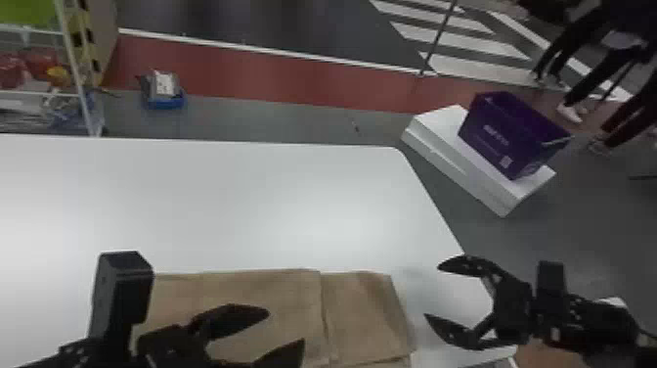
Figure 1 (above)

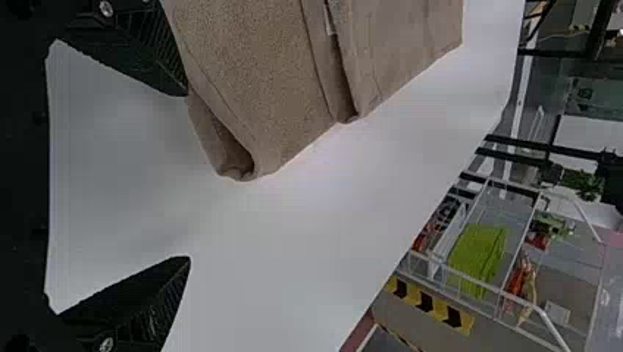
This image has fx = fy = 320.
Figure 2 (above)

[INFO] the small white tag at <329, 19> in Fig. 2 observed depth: 308 millimeters
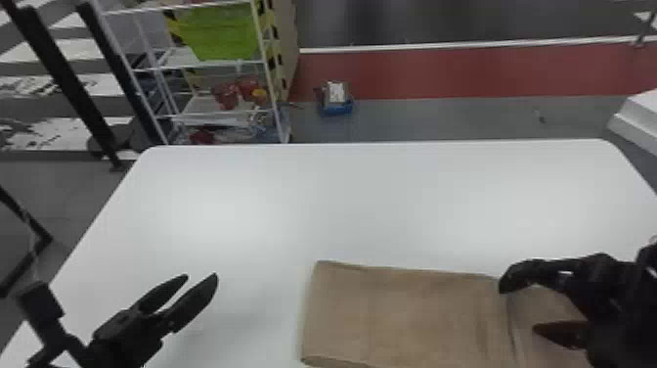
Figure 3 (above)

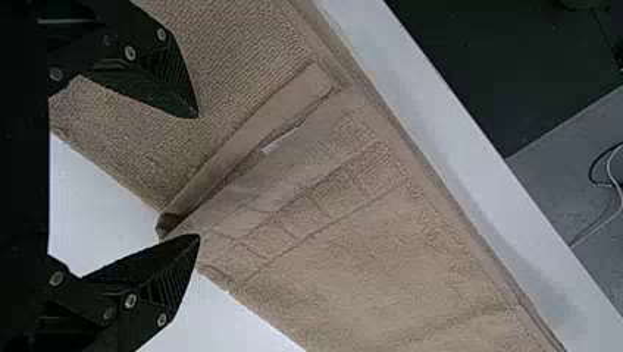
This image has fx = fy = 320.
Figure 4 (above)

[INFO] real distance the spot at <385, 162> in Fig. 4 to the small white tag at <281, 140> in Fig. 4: 68 millimeters
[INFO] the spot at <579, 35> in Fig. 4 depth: 605 millimeters
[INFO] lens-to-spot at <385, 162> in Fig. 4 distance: 204 millimeters
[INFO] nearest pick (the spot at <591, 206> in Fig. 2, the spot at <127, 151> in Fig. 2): the spot at <127, 151> in Fig. 2
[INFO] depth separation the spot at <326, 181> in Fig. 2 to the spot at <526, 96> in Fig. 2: 4982 millimeters
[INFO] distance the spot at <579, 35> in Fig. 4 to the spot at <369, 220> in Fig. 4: 669 millimeters
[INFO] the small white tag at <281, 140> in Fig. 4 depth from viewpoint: 202 millimeters
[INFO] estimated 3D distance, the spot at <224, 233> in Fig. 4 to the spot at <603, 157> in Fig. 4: 1376 millimeters
